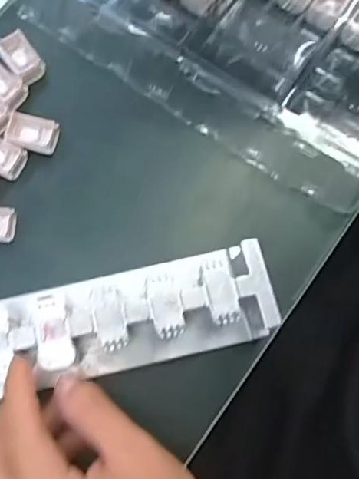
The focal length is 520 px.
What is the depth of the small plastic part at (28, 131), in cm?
36.3
